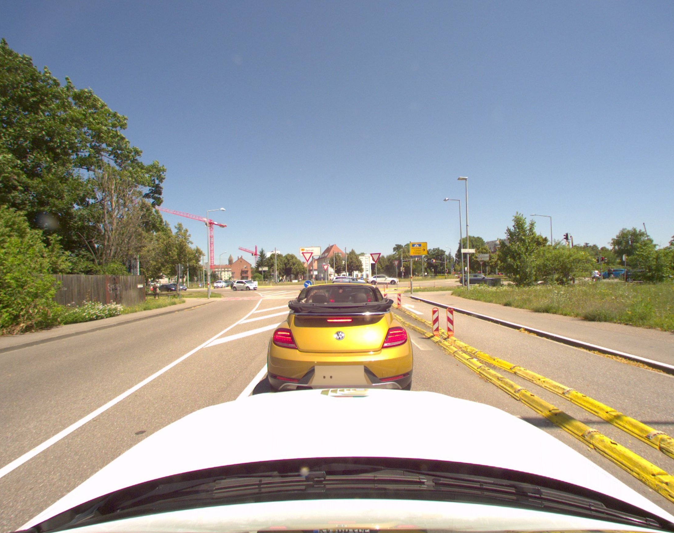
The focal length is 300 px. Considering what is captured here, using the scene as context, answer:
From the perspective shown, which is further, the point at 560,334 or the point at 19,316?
the point at 19,316

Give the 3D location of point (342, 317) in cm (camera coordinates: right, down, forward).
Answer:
(7, 61, 354)

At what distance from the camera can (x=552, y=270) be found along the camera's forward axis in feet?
72.3

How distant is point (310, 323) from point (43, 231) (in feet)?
62.4

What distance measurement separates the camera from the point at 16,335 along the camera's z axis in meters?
9.61

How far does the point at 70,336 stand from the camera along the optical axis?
9.70m

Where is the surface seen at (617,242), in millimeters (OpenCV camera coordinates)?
(69492, -5889, 72687)

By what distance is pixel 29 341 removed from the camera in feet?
27.8

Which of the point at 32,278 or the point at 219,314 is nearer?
the point at 32,278

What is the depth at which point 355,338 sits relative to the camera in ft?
10.8

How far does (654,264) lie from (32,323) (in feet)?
122

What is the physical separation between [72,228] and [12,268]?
7.92m

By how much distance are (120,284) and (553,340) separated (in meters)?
19.4

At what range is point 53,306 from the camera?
10.8 meters

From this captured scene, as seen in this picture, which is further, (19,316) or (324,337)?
(19,316)

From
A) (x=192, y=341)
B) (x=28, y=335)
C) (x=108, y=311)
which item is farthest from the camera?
(x=108, y=311)

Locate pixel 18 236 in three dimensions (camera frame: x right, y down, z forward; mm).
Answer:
(-13066, -1192, 12493)

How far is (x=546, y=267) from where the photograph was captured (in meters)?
22.7

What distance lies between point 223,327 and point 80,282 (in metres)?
8.76

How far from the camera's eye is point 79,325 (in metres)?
11.6

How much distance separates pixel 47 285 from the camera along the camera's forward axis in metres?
10.8

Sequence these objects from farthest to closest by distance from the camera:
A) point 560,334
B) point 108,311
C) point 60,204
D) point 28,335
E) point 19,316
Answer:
point 60,204 → point 108,311 → point 19,316 → point 28,335 → point 560,334

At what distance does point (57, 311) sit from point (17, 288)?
1312 millimetres
